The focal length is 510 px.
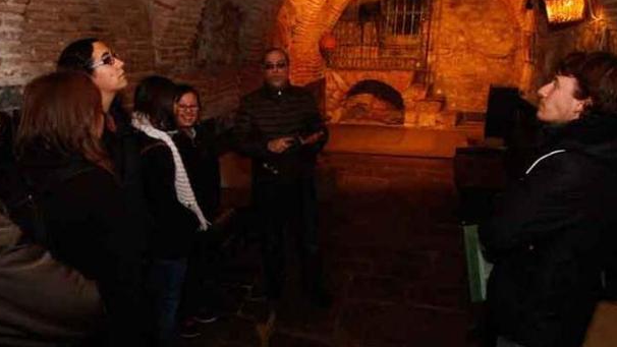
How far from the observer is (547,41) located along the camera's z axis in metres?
7.85

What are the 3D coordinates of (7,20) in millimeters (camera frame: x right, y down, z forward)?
(-1996, -1013, 3300)

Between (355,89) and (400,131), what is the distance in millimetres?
2764

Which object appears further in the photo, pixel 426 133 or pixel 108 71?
pixel 426 133

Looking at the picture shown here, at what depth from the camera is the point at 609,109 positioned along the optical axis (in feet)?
6.60

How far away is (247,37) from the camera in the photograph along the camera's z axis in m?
7.75

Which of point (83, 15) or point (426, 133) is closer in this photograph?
point (83, 15)

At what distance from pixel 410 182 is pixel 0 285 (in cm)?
736

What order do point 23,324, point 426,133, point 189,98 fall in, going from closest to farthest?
point 23,324
point 189,98
point 426,133

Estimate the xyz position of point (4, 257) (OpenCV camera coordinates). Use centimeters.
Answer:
(-73, 20, 118)

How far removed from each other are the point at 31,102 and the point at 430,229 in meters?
4.96

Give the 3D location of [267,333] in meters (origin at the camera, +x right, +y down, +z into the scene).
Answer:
(-0.31, 1.21, 3.82)

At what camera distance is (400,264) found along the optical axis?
514 cm

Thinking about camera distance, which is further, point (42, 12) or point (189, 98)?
point (42, 12)

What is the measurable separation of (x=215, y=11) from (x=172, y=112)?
3981 millimetres

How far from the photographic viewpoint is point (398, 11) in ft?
46.5

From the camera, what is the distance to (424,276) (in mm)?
4881

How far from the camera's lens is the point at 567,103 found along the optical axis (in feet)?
6.96

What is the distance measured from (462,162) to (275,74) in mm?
4022

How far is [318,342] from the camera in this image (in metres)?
3.73

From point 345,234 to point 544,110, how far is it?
3814mm

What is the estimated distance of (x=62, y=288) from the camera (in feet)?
4.33

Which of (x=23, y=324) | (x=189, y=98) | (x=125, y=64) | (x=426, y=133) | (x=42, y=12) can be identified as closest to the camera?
(x=23, y=324)
